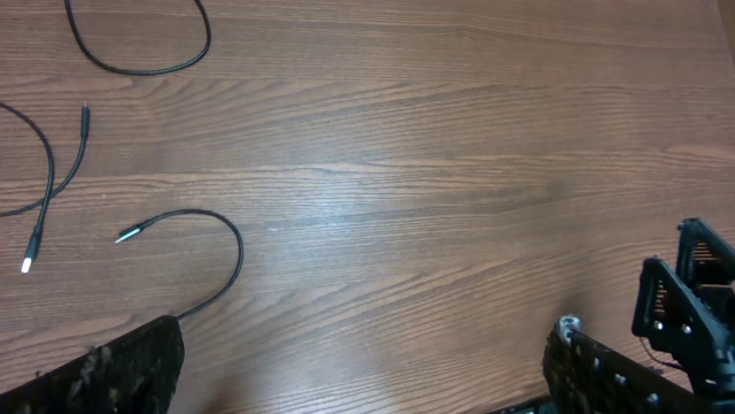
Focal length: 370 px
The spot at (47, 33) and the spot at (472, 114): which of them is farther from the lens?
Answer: The spot at (472, 114).
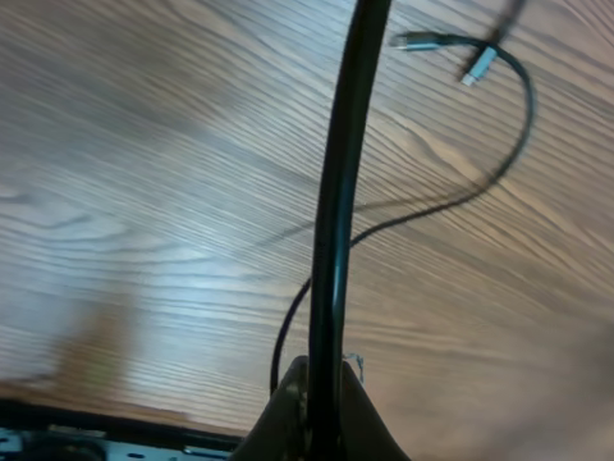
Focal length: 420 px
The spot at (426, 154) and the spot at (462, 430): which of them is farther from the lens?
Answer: The spot at (462, 430).
